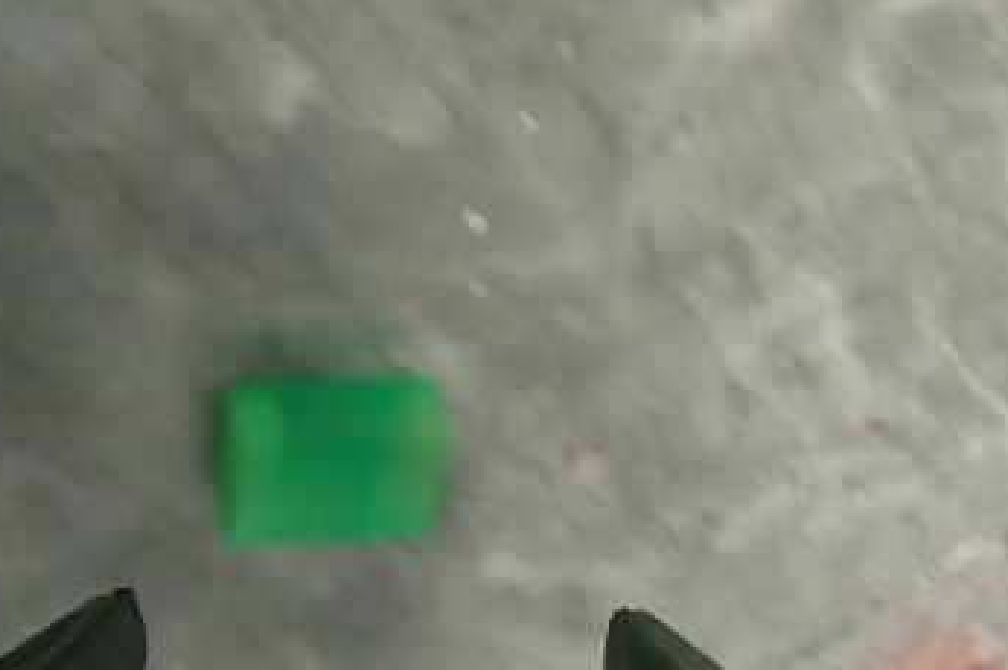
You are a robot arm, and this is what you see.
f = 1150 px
Q: is the small green cap located at <327, 461> too wide for a gripper opening of 2.4 in? (Y/N)
A: N
Q: To be centred horizontally in the shot, must the small green cap located at <327, 461> move to the right or to the left?
A: right
